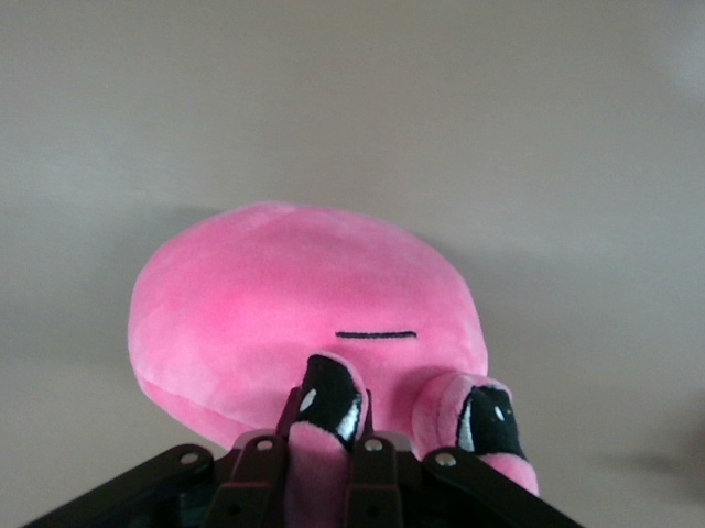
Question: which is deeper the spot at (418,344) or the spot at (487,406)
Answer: As for the spot at (418,344) and the spot at (487,406), the farther away is the spot at (418,344).

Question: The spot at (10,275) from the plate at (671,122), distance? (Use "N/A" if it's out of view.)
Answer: N/A

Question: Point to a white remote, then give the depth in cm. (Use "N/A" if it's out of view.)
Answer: N/A

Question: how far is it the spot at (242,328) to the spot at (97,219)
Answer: As the crow flies, the spot at (242,328) to the spot at (97,219) is 19 cm.

